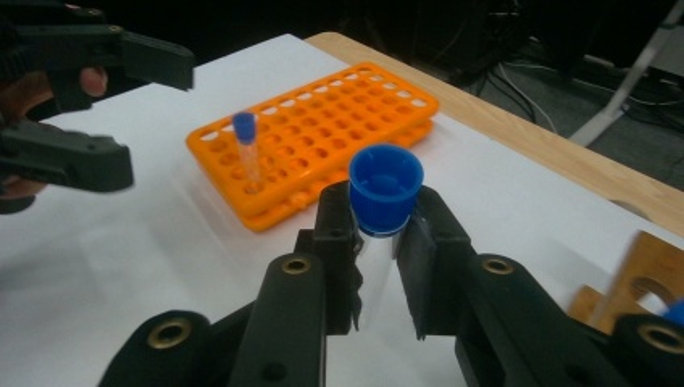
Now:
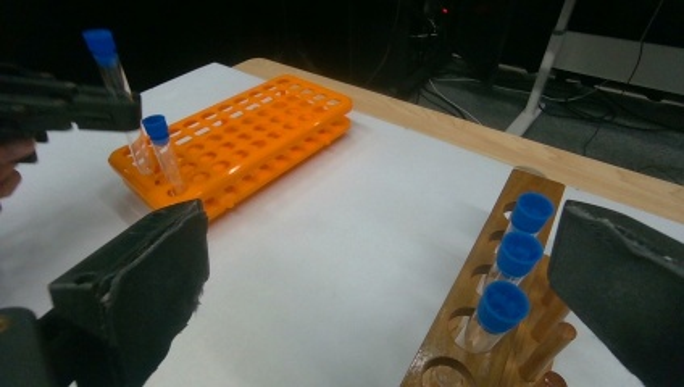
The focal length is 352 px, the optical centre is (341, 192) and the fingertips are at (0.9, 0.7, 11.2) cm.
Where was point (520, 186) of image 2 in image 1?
[649, 256]
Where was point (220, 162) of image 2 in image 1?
[298, 159]
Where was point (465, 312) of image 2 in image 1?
out of view
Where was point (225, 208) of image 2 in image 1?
[296, 208]
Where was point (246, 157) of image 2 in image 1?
[325, 157]
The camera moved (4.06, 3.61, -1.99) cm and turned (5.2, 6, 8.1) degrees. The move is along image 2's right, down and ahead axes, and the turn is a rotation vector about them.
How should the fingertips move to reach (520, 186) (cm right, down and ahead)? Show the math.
Same point in image 1: (649, 256)
Lens distortion: small
With the camera's turn undone = (649, 256) rotated by (-5.2, -6, -8.1) degrees = (600, 244)
Disparity in x = 600 - 520 = 80 px
Pixels from centre = 600 - 341 = 259 px
Depth = (focal length * move right - pixels from centre * move ahead) / disparity = (352 * 4.06 - 259 * (-1.99)) / 80 = (1429.12 - (-515.41)) / 80 = 1944.53 / 80 = 24.3 cm
Right of the camera = (x - centre x) * depth / focal length = (520 - 341) * 24.3 / 352 = 12.4 cm
Down from the camera = (y - centre y) * depth / focal length = (186 - 192) * 24.3 / 352 = -0.4 cm
From the fingertips = (right, down, depth) - fingertips = (12.4, -0.4, 24.3) - (0.9, 0.7, 11.2) = (11.5, -1.1, 13.1) cm
Between the fingers? no
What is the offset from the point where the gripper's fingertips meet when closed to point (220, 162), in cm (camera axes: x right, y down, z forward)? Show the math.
Same point in image 1: (298, 159)
Lens distortion: small
With the camera's turn undone = (298, 159) rotated by (-5.2, -6, -8.1) degrees = (258, 200)
Disparity in x = 258 - 220 = 38 px
Pixels from centre = 258 - 341 = -83 px
Depth = (focal length * move right - pixels from centre * move ahead) / disparity = (352 * 4.06 - (-83) * (-1.99)) / 38 = (1429.12 - 165.17) / 38 = 1263.95 / 38 = 33.3 cm
Right of the camera = (x - centre x) * depth / focal length = (220 - 341) * 33.3 / 352 = -11.4 cm
Down from the camera = (y - centre y) * depth / focal length = (162 - 192) * 33.3 / 352 = -2.8 cm
From the fingertips = (right, down, depth) - fingertips = (-11.4, -2.8, 33.3) - (0.9, 0.7, 11.2) = (-12.3, -3.5, 22.1) cm
Between the fingers? no
